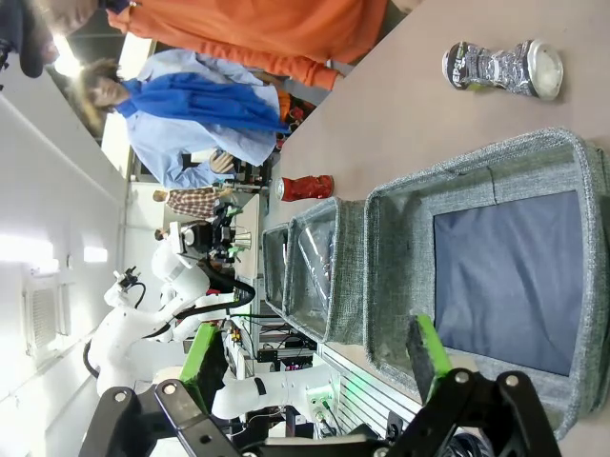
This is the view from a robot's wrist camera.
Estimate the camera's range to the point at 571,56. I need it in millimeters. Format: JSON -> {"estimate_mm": 217}
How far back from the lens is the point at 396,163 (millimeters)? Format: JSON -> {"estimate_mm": 521}
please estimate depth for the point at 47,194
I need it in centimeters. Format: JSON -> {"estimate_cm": 247.4}
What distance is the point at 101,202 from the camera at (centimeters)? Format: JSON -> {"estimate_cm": 409.7}
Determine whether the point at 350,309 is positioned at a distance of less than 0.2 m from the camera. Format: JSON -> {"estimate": false}
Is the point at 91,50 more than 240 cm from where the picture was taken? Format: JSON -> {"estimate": true}
